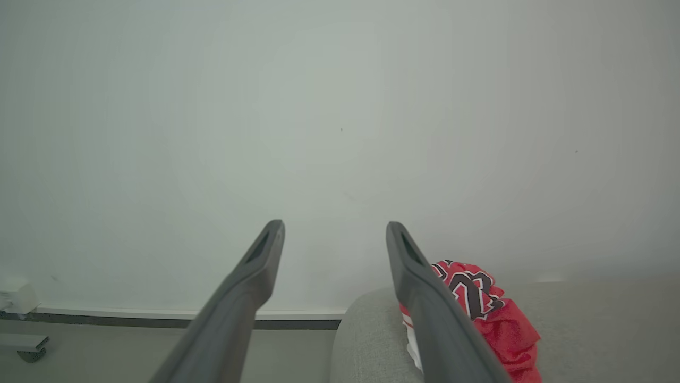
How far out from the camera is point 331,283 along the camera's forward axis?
73.6 centimetres

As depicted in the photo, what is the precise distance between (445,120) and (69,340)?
122.8cm

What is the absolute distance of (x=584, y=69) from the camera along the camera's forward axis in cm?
51.5

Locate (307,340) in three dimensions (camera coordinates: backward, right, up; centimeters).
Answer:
(-77.7, -9.8, -38.4)

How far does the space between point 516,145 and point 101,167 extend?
38.65 inches

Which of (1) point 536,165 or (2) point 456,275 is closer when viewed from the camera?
(2) point 456,275

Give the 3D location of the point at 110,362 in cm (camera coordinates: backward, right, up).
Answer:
(-69.6, -64.2, -42.2)

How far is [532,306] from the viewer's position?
0.388 m

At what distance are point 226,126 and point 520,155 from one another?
67.0 centimetres

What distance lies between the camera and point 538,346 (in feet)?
1.051

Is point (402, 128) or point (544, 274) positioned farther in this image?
point (544, 274)

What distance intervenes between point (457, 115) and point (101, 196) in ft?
2.899

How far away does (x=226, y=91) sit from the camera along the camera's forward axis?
55.2 cm

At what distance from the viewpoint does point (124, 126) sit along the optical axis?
0.580 metres

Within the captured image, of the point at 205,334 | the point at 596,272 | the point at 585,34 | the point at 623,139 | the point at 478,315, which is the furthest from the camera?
the point at 596,272

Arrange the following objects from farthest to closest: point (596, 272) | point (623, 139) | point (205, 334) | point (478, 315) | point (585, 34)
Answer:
point (596, 272), point (623, 139), point (585, 34), point (478, 315), point (205, 334)

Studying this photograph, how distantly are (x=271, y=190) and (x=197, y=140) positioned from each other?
0.651 ft

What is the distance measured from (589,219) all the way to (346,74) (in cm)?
70.4

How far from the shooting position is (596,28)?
1.592 ft

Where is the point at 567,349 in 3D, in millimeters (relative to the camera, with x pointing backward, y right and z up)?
(-309, 283, -170)

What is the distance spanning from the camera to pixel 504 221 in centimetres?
65.2

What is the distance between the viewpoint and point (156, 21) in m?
0.501
